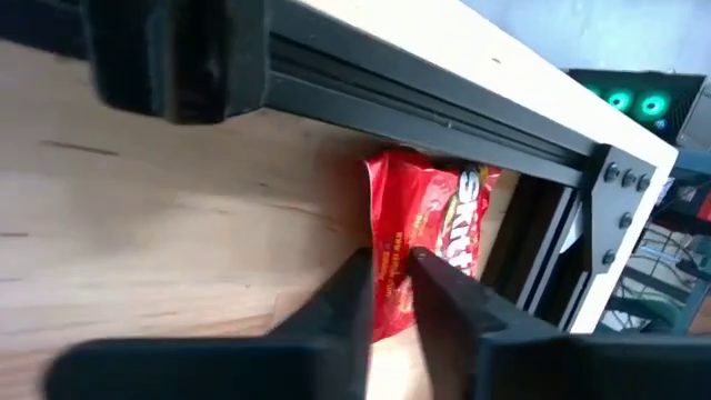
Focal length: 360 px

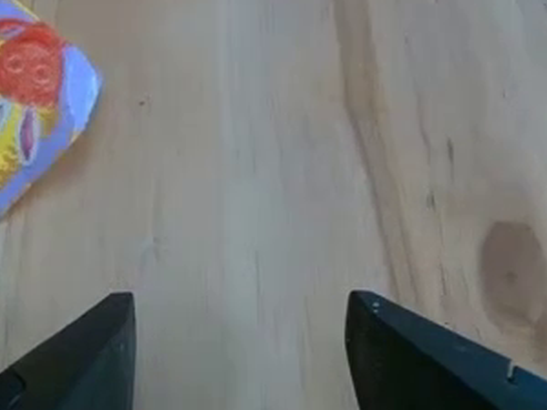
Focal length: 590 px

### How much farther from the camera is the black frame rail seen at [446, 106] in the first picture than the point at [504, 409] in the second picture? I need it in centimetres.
2.6 cm

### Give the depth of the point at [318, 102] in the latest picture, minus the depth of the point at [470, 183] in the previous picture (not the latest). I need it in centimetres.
3.6 cm

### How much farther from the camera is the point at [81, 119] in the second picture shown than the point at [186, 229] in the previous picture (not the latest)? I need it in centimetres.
4.6 cm

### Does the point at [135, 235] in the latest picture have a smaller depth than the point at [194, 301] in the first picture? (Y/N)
N

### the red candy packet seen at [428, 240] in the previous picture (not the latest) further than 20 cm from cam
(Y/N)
N

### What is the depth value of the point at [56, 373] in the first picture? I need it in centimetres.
3.6 cm

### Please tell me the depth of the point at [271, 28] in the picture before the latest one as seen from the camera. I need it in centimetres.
6.1 cm

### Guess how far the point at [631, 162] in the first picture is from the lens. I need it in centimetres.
15.5 cm

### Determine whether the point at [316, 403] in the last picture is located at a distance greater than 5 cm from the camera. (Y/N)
Y

